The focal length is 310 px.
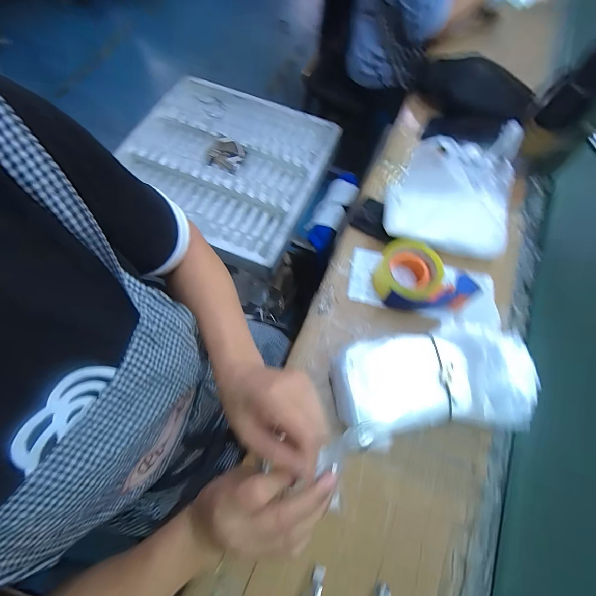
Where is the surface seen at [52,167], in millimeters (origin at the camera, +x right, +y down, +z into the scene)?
(-148, -79, 185)

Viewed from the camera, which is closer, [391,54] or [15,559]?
[15,559]

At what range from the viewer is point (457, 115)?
2.332ft

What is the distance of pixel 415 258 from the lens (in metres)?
0.521

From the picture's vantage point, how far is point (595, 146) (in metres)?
0.695

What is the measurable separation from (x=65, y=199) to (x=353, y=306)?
1.392 feet

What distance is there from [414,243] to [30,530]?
55.9 cm

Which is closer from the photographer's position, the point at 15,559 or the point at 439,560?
the point at 15,559

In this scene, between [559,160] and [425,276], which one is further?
[559,160]

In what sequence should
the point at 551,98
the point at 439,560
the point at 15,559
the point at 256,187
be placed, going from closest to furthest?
1. the point at 15,559
2. the point at 439,560
3. the point at 551,98
4. the point at 256,187

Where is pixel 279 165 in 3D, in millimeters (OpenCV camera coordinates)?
(-55, -395, 914)

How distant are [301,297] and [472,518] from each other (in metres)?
0.780

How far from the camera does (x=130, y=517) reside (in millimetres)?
462

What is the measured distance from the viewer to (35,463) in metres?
0.200

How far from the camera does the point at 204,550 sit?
28.8 cm

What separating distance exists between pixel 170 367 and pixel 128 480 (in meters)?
0.124

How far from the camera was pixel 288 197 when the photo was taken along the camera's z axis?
2.808 ft

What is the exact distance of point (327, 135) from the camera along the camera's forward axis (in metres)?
0.948

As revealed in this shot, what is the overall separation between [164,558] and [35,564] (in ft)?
0.331

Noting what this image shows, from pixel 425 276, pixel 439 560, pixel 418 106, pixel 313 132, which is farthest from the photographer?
pixel 313 132

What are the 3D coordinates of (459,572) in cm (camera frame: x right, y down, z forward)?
(20.4, 34.8, 38.9)

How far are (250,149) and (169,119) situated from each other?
264mm

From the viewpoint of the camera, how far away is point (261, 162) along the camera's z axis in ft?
3.048
